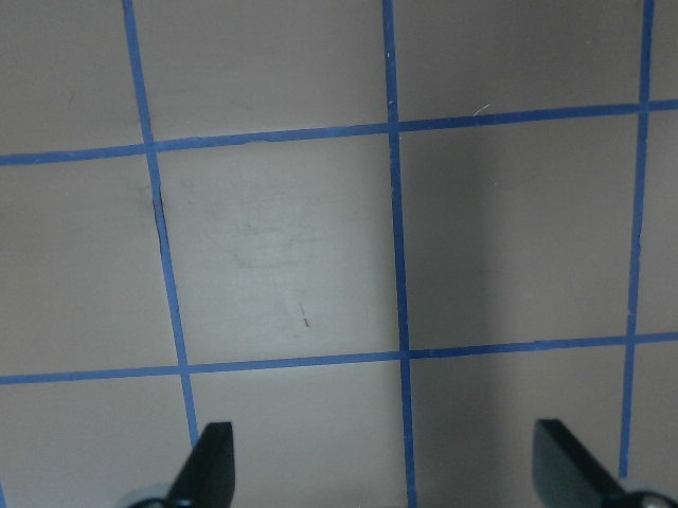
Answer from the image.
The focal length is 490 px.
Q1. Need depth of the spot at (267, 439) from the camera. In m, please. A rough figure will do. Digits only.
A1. 0.55

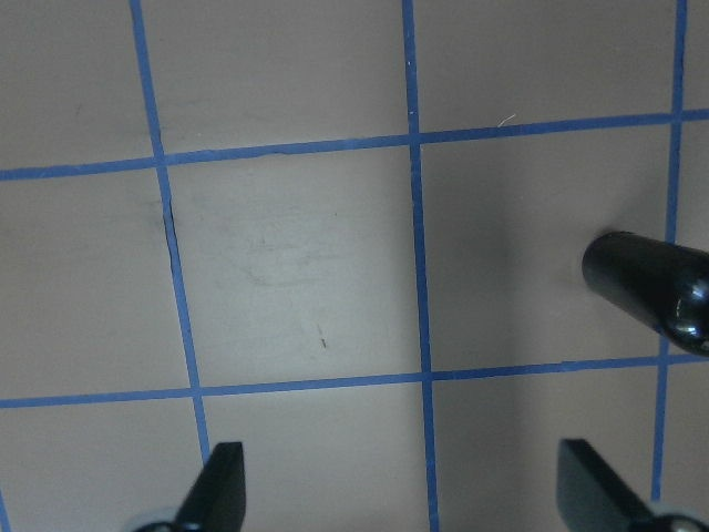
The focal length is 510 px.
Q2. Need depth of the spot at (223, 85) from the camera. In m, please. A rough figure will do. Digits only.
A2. 0.47

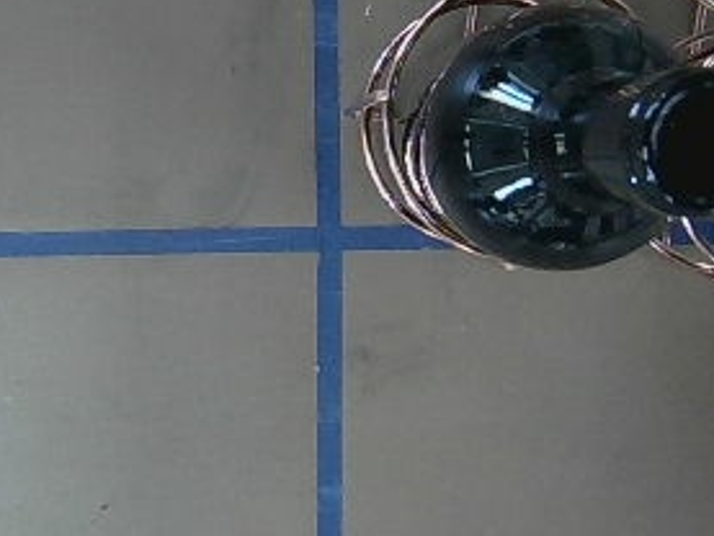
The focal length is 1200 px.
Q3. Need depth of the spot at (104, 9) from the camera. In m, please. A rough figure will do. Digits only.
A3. 0.47

